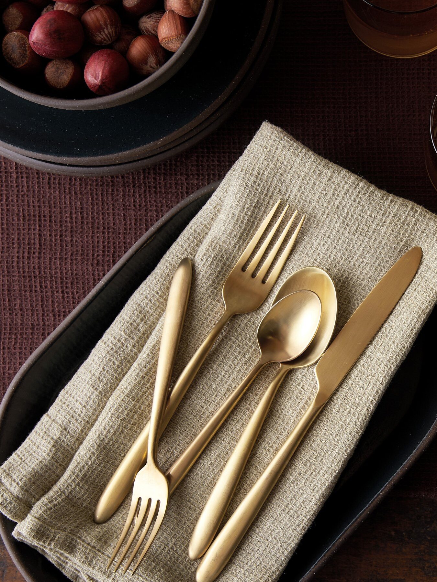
- the spoon bowl located at 289,326 max extent: 4.8 centimetres.
- the small gold fork located at 151,472 max extent: 17.3 centimetres.
- the gold spoon located at 263,408 max extent: 17.3 centimetres.
- the gold fork located at 233,302 max extent: 20.8 centimetres.
- d(the spoon bowl located at 289,326, the small gold fork located at 151,472): 11.1 centimetres.
- width across the spoon bowl located at 289,326: 3.0 centimetres.
- the gold fork located at 233,302 depth value: 47.3 centimetres.
